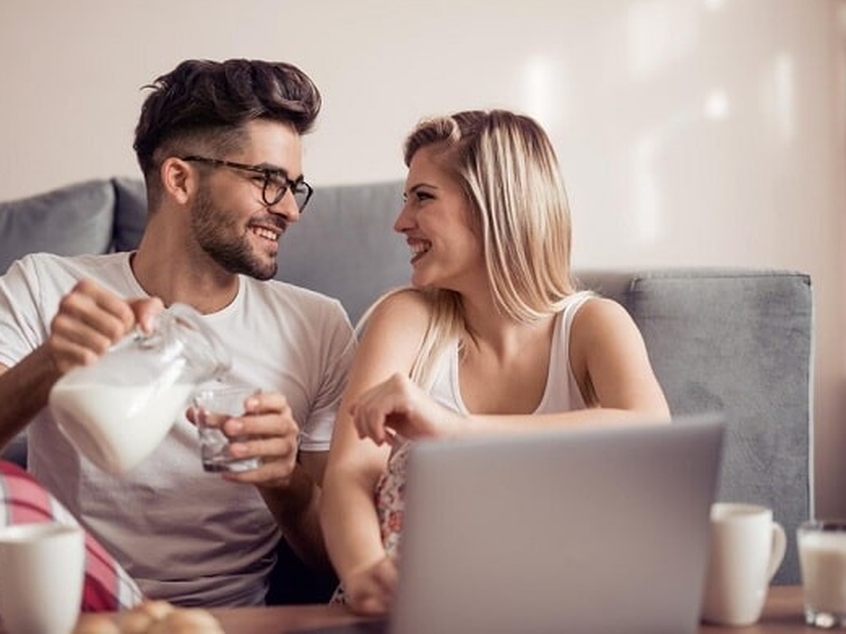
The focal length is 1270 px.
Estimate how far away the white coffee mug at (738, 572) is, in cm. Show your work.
Edge pixels: (750, 503), (738, 627)
Physical size ≈ 10.5 cm
Size in the image = √((750 − 738)² + (627 − 503)²) = 125 px
Distance = focal length × physical size / size in the image = 1270 × 10.5 / 125 = 106.7 cm
